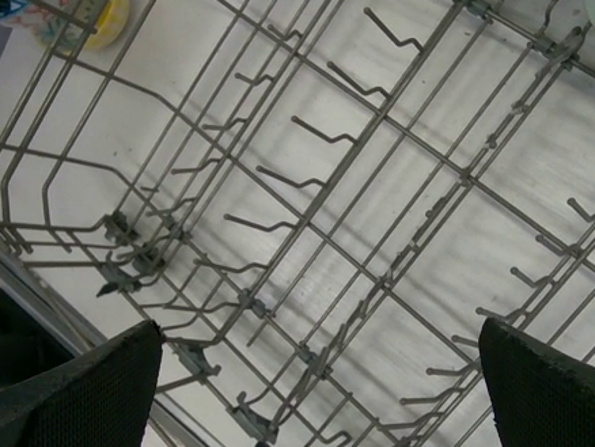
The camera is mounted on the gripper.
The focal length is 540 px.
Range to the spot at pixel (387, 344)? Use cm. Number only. 44.2
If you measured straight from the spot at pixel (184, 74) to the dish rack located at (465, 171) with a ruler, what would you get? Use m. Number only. 0.308
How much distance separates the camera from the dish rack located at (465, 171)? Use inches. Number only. 16.1
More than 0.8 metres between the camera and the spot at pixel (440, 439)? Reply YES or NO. NO.
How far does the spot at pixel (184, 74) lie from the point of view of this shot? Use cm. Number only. 55.9
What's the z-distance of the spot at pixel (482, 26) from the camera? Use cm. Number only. 41.9
